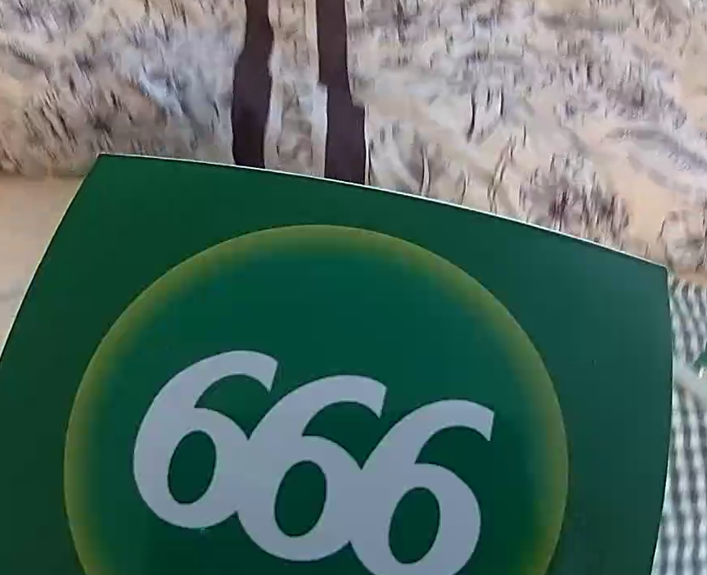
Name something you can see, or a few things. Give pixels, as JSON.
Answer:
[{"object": "green medicine box", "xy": [325, 448]}]

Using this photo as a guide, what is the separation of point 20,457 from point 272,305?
0.162 feet

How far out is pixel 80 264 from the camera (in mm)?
83

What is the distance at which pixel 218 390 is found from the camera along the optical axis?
71 mm

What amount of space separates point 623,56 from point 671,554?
0.530m

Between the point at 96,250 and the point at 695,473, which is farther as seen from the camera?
the point at 695,473

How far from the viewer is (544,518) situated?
0.204 ft

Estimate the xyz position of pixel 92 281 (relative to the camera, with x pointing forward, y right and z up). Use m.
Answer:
(0.081, -0.046, 0.002)

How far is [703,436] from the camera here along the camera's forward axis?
1.170 feet

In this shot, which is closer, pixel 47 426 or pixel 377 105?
pixel 47 426

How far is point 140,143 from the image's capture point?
1.475 feet

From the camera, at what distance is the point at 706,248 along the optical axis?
44.0 centimetres

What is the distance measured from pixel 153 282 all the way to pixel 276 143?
14.77 inches

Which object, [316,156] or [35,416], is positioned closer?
[35,416]

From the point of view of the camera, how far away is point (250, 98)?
43.3 centimetres

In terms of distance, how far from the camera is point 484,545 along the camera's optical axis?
2.38 inches

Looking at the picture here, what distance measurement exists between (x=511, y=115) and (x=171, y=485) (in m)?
0.486

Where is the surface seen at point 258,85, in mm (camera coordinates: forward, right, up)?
(440, -85, 191)
